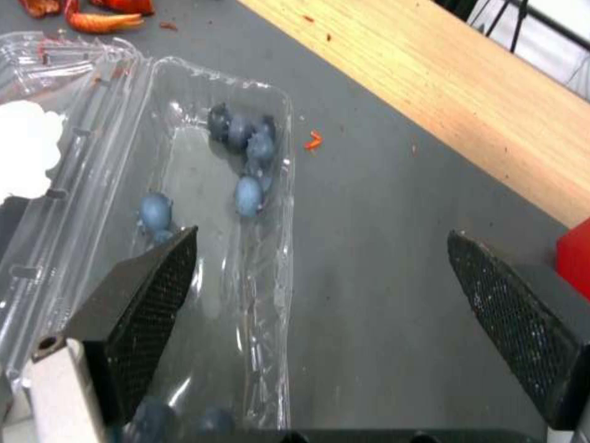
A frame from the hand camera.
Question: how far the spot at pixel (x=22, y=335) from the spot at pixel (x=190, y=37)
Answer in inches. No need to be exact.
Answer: 9 inches.

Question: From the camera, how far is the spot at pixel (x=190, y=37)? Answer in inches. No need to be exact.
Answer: 11 inches.

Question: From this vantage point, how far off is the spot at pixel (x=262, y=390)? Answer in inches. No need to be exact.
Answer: 7 inches.

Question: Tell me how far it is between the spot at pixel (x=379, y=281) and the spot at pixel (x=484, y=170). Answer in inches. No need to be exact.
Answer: 7 inches.

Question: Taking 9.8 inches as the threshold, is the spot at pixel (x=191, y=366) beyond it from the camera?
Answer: Nope.

